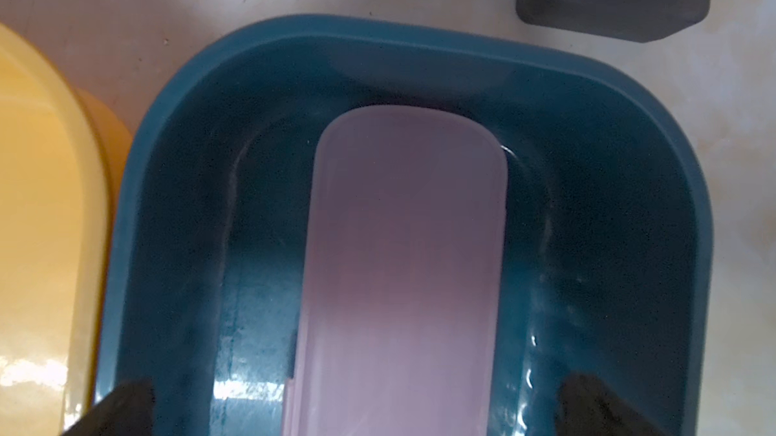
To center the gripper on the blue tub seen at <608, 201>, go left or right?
right

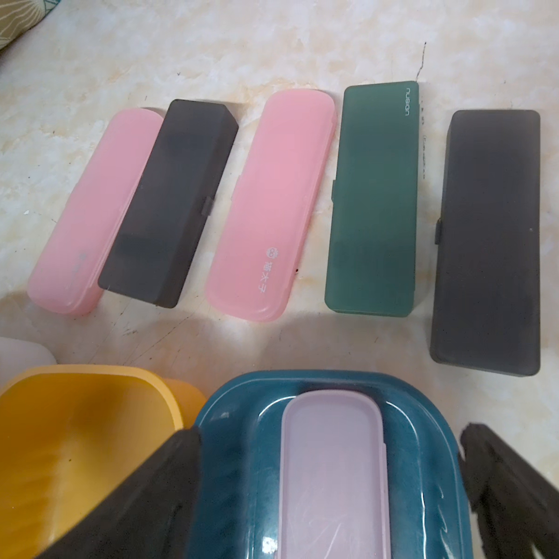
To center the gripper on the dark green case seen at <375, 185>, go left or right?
right

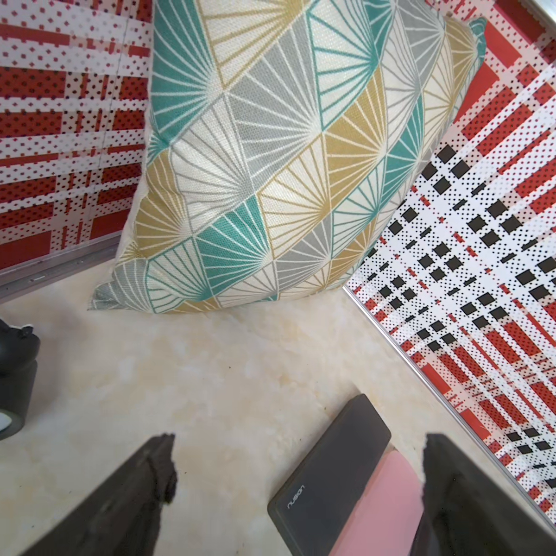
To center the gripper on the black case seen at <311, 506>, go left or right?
right

